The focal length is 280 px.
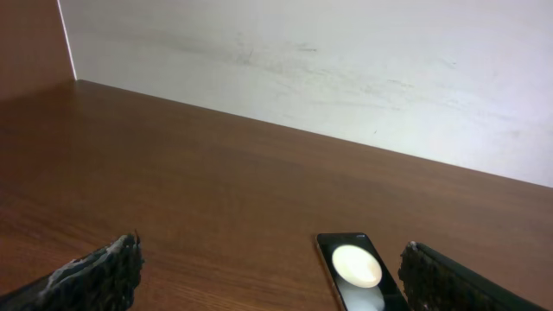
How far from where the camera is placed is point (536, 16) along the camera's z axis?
0.467m

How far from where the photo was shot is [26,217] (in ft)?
0.981

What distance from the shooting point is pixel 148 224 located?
1.051 ft

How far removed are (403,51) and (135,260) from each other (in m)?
0.564

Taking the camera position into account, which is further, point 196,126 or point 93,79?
point 93,79

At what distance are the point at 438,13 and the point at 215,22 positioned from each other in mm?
408

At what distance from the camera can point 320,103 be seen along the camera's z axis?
592 mm

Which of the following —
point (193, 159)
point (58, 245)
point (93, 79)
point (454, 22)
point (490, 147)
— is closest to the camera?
point (58, 245)

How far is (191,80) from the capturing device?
0.611 m

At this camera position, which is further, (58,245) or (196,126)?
(196,126)

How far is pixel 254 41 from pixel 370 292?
47.5cm

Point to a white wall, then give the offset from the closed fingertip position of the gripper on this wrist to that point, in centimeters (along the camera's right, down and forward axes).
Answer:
[346,60], offset (13.5, -21.9, 45.0)

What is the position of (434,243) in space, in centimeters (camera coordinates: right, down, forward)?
(21.4, 11.9, 37.9)

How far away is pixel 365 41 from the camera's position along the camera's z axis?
1.721ft

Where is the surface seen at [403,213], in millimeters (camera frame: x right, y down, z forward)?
(192, 88, 425)

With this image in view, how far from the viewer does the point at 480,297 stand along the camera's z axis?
0.063 meters

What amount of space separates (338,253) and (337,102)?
0.348m

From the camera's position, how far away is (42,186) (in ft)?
1.121
